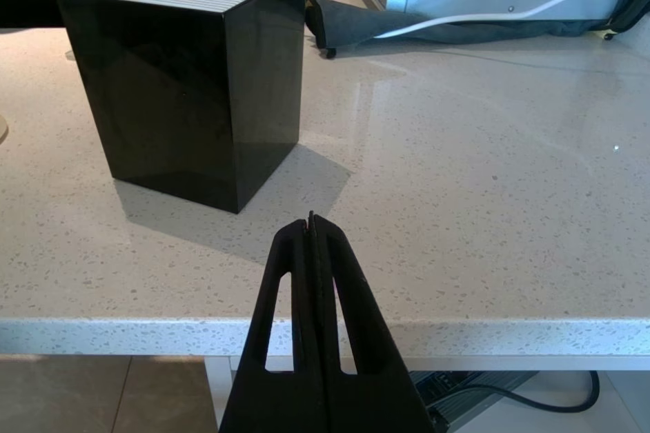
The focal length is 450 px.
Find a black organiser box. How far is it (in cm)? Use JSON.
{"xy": [189, 63], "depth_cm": 27.7}
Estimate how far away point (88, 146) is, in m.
0.433
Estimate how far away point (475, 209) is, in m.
0.357
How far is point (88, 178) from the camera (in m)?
0.392
